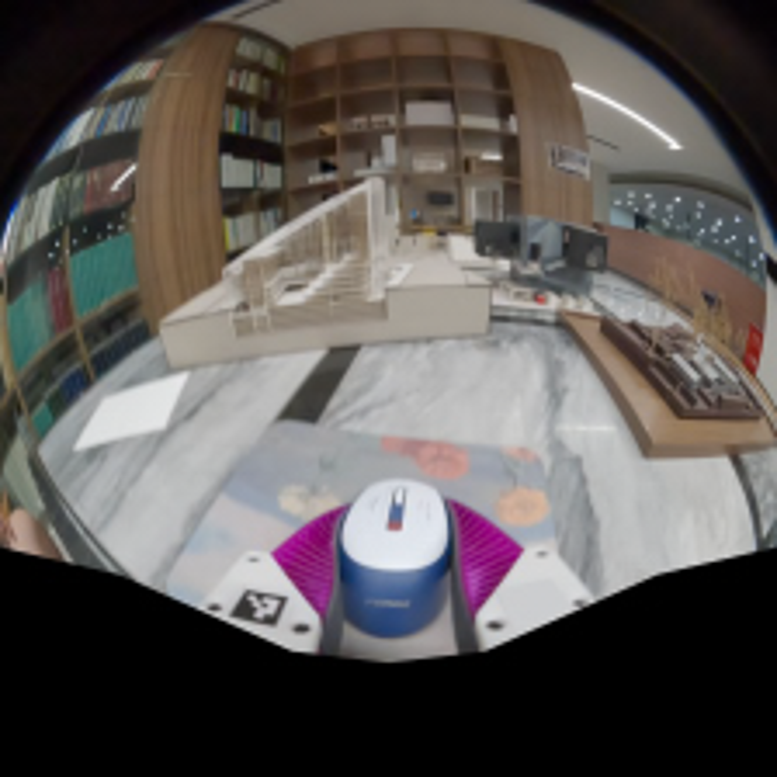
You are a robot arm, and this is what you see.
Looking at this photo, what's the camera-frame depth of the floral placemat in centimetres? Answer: About 23.9 centimeters.
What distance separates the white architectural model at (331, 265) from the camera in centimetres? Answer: About 45.4 centimeters.
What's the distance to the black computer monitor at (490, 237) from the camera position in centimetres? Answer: About 65.2 centimeters.
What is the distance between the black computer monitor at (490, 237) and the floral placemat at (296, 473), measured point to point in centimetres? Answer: About 68.8 centimeters.
